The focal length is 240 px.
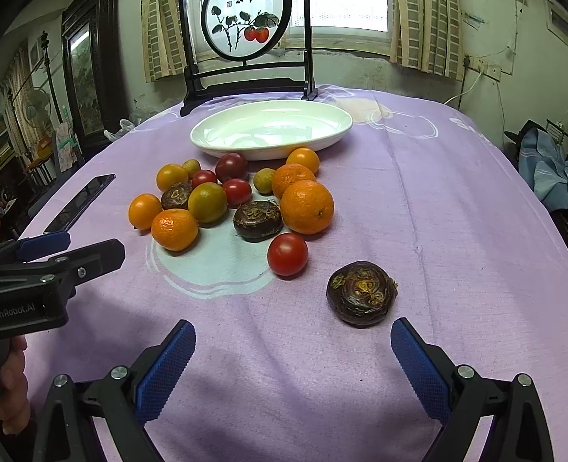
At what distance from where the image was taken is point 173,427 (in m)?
0.099

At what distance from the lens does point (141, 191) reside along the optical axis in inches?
11.72

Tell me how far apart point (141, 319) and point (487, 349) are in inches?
10.30

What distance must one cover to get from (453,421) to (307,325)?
0.116m

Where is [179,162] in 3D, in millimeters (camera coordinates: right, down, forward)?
(-163, -109, 345)

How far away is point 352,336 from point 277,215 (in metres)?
0.117

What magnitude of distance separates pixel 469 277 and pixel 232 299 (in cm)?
19.4

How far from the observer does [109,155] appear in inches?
17.01

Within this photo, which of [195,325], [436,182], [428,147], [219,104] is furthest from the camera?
[219,104]

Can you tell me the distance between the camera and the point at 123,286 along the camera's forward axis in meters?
0.181

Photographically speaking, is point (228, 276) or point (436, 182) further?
point (436, 182)

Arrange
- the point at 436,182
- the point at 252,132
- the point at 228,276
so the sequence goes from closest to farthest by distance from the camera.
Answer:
the point at 228,276
the point at 436,182
the point at 252,132

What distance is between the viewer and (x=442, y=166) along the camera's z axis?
290mm

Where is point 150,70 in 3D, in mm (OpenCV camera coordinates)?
(-741, -904, 976)

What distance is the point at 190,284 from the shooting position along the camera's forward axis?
0.179m

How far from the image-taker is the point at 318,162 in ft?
0.888

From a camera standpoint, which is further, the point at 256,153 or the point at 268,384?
the point at 256,153

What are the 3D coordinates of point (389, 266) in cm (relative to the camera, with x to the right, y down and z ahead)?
(8.4, 2.7, 17.8)

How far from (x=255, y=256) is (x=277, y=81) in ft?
1.775

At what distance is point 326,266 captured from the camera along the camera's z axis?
18.4cm

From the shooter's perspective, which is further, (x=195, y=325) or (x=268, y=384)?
(x=195, y=325)

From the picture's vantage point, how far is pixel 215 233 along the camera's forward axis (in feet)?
0.723

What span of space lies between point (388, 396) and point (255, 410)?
0.078 meters
